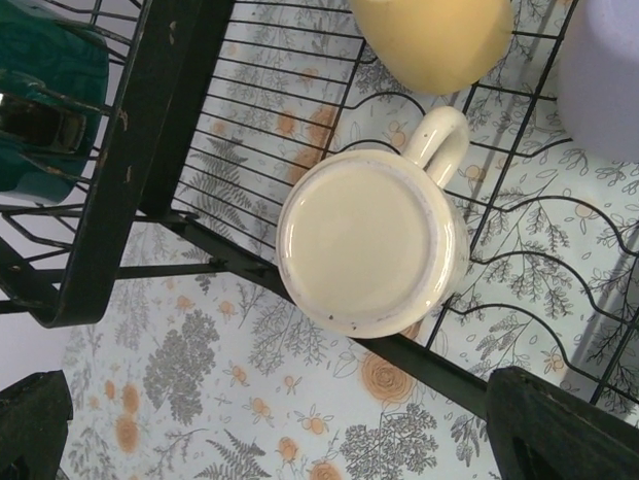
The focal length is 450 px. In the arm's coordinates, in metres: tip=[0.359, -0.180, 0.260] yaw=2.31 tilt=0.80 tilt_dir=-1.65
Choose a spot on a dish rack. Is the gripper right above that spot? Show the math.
Dish rack: pixel (132, 181)
Spot straight below the gripper: (492, 313)
Error right in the picture ≈ -0.064 m
Error up in the picture ≈ 0.057 m
Picture right, in the arm's axes = (cos(yaw), sin(yaw)) = (cos(2.31), sin(2.31)) = (-0.674, 0.739)
Picture up, in the arm's axes = (-sin(yaw), cos(yaw)) = (-0.739, -0.674)
Move = error right * picture right + error up * picture up = -0.064 * (-0.674, 0.739) + 0.057 * (-0.739, -0.674) = (0.001, -0.086) m
New position = tip + move = (0.359, -0.180) + (0.001, -0.086) = (0.360, -0.266) m
Distance to move = sqrt(0.001^2 + (-0.086)^2) = 0.086 m
Lined up (within 0.02 m)? 0.086 >= 0.02, so no
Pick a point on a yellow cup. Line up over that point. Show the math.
Yellow cup: pixel (435, 27)
Spot straight below the gripper: (492, 313)
Error right in the picture ≈ 0.001 m
Error up in the picture ≈ 0.154 m
Picture right, in the arm's axes = (cos(yaw), sin(yaw)) = (cos(2.31), sin(2.31)) = (-0.674, 0.739)
Picture up, in the arm's axes = (-sin(yaw), cos(yaw)) = (-0.739, -0.674)
Move = error right * picture right + error up * picture up = 0.001 * (-0.674, 0.739) + 0.154 * (-0.739, -0.674) = (-0.114, -0.103) m
New position = tip + move = (0.359, -0.180) + (-0.114, -0.103) = (0.245, -0.283) m
Distance to move = sqrt((-0.114)^2 + (-0.103)^2) = 0.154 m
Lined up before the move (within 0.02 m)? 0.154 >= 0.02, so no
